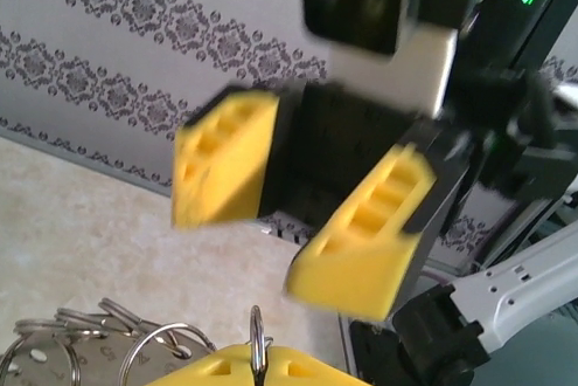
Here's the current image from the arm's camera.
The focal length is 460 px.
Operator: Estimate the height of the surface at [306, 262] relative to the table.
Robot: 30.7 centimeters
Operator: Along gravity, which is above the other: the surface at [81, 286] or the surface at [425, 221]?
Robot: The surface at [425, 221]
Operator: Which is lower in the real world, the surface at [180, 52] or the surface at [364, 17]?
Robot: The surface at [180, 52]
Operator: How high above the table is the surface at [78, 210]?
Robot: 0.0 centimeters
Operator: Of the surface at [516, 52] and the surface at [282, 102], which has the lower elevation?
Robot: The surface at [282, 102]
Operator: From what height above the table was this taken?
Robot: 38.4 centimeters
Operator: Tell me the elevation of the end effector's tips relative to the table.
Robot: 30.9 centimeters
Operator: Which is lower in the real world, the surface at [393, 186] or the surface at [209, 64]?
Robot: The surface at [209, 64]
